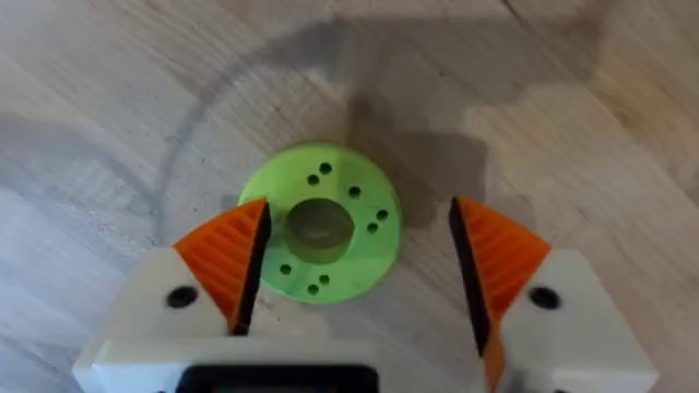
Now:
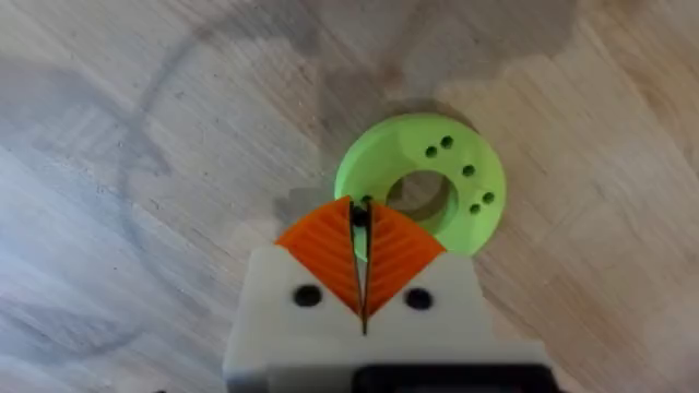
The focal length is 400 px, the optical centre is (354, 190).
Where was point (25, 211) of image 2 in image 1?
[35, 250]
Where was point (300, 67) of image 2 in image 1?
[276, 107]
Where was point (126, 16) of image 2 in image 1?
[119, 72]
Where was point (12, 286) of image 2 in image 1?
[24, 320]
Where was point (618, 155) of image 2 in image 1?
[599, 177]
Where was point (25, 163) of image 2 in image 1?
[35, 206]
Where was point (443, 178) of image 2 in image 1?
moved
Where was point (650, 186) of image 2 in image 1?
[637, 207]
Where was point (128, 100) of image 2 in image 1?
[123, 146]
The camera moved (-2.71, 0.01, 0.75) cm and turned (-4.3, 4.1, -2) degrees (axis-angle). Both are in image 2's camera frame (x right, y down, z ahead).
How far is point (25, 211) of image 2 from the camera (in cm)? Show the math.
Same point in image 1: (35, 250)
Lens distortion: small
Corrected for the turn = (35, 250) rotated by (4.3, -4.1, 2) degrees = (-14, 210)
Parallax in x = -14 - 25 = -39 px
Pixels from centre = -14 - 354 = -368 px
Depth = (focal length * move right - pixels from centre * move ahead) / parallax = (400 * (-2.71) - (-368) * 0.75) / (-39) = (-1084 - (-276)) / (-39) = -808 / (-39) = 20.7 cm
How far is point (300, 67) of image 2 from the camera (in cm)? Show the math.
Same point in image 1: (276, 107)
Lens distortion: small
Corrected for the turn = (276, 107) rotated by (4.3, -4.1, 2) degrees = (248, 70)
Parallax in x = 248 - 300 = -52 px
Pixels from centre = 248 - 354 = -106 px
Depth = (focal length * move right - pixels from centre * move ahead) / parallax = (400 * (-2.71) - (-106) * 0.75) / (-52) = (-1084 - (-79.5)) / (-52) = -1004.5 / (-52) = 19.3 cm
